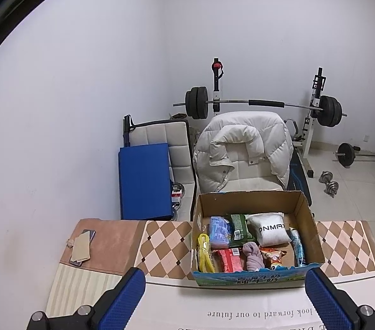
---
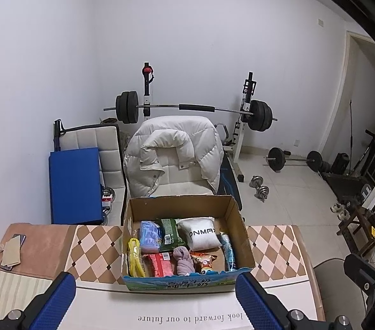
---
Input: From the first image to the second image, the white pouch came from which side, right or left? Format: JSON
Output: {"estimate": "right"}
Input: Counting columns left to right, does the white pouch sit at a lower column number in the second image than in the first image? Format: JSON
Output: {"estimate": "yes"}
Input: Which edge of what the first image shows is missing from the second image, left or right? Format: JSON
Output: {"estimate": "left"}
